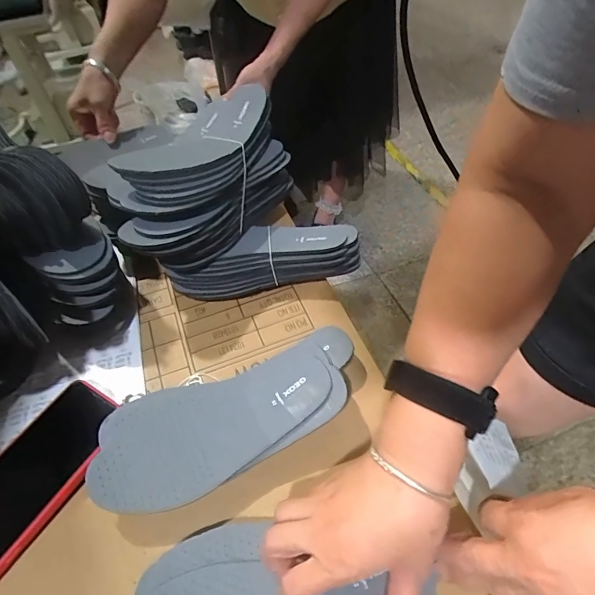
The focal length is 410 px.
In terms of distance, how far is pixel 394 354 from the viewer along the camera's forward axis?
1.140 meters

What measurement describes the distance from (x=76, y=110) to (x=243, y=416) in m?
0.586

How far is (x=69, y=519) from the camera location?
34.6cm

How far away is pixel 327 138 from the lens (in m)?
1.121

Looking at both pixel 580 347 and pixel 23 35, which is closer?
pixel 580 347

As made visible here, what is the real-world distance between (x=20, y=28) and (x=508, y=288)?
2.223 meters

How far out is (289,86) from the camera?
0.820 metres

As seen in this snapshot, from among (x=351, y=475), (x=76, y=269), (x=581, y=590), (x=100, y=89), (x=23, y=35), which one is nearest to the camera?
(x=581, y=590)

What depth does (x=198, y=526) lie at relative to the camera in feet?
1.113

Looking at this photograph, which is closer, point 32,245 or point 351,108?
point 32,245

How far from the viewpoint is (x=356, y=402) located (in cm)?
39.8

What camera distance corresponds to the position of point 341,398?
0.352m

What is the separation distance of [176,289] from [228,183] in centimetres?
13.5

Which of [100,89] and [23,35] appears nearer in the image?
[100,89]

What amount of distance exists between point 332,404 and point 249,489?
103mm

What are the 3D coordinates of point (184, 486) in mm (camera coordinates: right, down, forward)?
(-90, 151, 328)

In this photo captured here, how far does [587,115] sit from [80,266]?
40.3cm

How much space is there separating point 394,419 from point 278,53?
0.686m

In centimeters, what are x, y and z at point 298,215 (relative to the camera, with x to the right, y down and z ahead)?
(0.3, -27.0, 135.3)

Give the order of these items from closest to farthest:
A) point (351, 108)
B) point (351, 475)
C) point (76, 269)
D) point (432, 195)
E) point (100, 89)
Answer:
point (351, 475) < point (76, 269) < point (100, 89) < point (351, 108) < point (432, 195)

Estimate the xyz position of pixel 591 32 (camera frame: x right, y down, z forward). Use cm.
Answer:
(12.6, -11.3, 17.6)

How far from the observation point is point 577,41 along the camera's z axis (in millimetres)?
181

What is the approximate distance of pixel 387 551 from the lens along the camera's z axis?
0.249 metres
